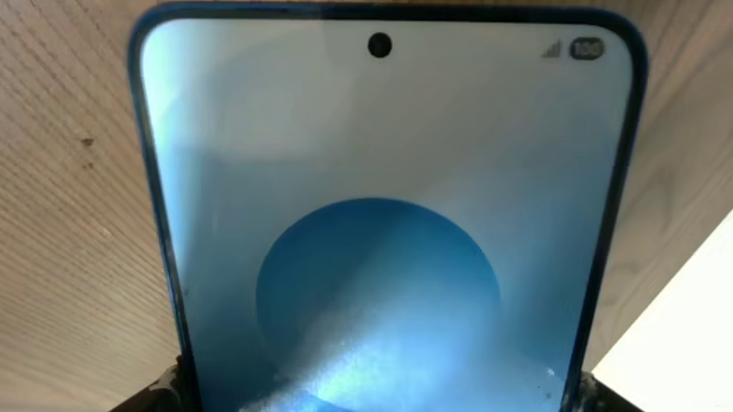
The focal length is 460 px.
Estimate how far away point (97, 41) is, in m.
0.13
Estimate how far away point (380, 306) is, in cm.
7.9
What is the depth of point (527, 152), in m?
0.07
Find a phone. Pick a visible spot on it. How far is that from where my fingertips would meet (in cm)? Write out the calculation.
Where the fingertips would meet: at (378, 399), depth ≈ 9.5 cm
Phone: at (387, 143), depth ≈ 6.8 cm
Forward = object depth − fingertip depth = 6.8 − 9.5 = -2.7 cm
Right of the fingertips ≈ 0.2 cm
Down from the fingertips ≈ -4.8 cm
Distance = √(forward² + right² + down²) = √((-2.7)² + 0.2² + (-4.8)²) = 5.5 cm
